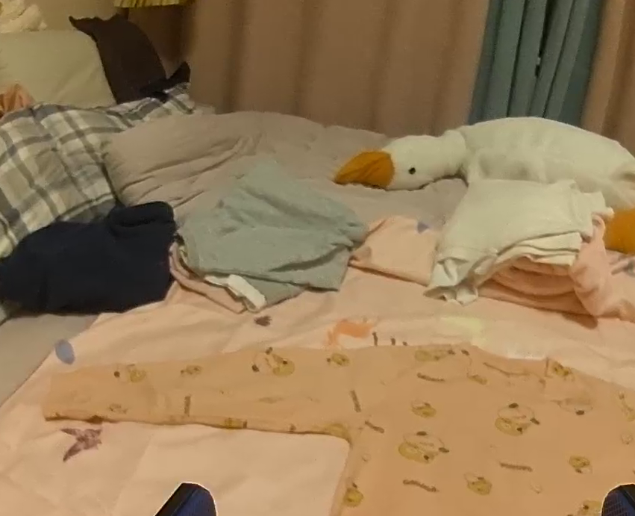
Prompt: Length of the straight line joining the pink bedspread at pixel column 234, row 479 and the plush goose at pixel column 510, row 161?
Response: 34.1 inches.

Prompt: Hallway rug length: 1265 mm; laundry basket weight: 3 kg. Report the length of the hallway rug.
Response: The hallway rug is 1265 mm long.

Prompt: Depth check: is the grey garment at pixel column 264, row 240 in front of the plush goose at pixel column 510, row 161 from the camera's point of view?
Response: Yes.

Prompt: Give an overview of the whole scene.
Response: A bed is covered with a pale pink printed sheet, with a patterned long-sleeved top spread out at the front and several folded or bunched garments behind it. A white plush bird with an orange beak lies at the right, and pillows and plaid fabric are at the left. Tan and blue-green curtains hang in the background.

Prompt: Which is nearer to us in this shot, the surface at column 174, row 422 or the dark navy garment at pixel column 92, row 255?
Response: The surface at column 174, row 422.

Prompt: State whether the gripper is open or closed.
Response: Open, with the tips far apart.

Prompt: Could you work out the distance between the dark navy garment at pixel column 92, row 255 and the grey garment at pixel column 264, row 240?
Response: 10.6 inches.

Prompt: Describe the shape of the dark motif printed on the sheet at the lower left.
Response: It is shaped like a star, with several points.

